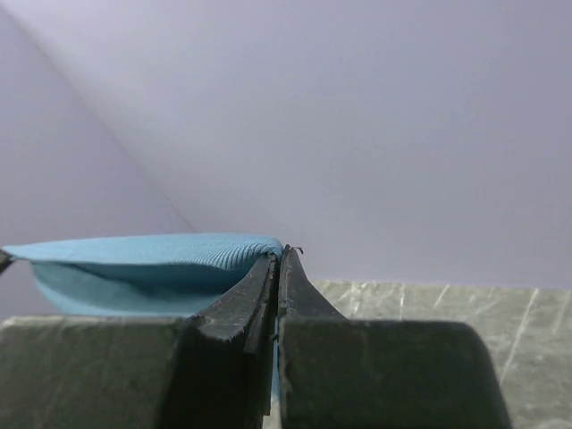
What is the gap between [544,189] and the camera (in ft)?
1.60

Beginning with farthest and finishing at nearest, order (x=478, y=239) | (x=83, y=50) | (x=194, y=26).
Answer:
(x=83, y=50) → (x=478, y=239) → (x=194, y=26)

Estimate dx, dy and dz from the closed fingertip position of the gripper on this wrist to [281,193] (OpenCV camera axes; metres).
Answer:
(-0.020, -0.059, 0.588)

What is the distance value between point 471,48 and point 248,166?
44.8 cm

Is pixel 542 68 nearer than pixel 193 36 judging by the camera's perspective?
Yes

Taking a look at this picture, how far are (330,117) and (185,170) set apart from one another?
418 mm

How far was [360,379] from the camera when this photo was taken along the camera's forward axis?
1.20 inches

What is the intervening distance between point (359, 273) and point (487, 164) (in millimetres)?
397

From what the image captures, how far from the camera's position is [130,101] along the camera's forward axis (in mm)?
748

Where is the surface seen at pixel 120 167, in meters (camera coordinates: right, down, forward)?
(-0.436, -0.114, 0.881)

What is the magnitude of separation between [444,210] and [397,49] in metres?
0.28

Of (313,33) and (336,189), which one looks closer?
(313,33)

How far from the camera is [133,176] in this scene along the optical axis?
0.91 m

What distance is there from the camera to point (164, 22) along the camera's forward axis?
0.57 m

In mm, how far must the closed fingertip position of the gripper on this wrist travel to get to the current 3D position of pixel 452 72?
402

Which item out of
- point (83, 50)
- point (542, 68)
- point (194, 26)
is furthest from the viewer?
point (83, 50)

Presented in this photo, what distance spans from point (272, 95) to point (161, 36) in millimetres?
220

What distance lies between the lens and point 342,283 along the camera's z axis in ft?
2.78

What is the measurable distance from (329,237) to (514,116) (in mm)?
424

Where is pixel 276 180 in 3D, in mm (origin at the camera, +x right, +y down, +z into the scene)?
(-34, -65, 717)

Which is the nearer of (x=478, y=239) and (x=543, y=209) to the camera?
(x=543, y=209)

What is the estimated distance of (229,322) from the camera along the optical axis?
2.93 inches

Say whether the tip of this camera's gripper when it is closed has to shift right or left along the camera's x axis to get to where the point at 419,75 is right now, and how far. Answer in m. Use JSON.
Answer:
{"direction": "right", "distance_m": 0.170}

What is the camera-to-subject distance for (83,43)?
68.7cm

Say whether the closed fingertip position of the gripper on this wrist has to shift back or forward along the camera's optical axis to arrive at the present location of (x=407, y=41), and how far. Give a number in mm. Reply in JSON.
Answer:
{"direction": "forward", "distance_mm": 286}

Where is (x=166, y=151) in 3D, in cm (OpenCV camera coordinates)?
(-29.3, -14.2, 81.2)

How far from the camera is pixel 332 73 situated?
507 mm
